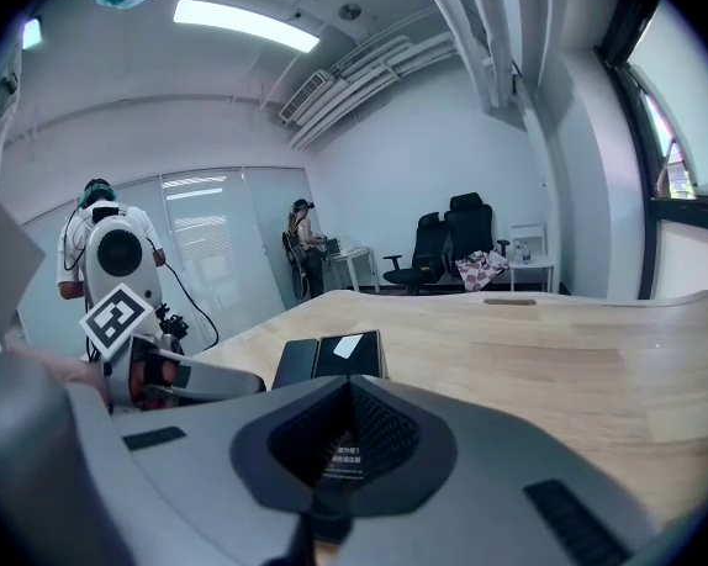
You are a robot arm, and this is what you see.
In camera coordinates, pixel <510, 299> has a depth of 1.2 feet.
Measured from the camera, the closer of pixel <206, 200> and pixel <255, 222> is pixel <206, 200>.
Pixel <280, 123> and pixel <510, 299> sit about 13.0 feet from each other.
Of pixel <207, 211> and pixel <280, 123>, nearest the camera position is pixel <207, 211>.
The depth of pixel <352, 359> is 0.6 feet.
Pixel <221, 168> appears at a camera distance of 6.7 feet.
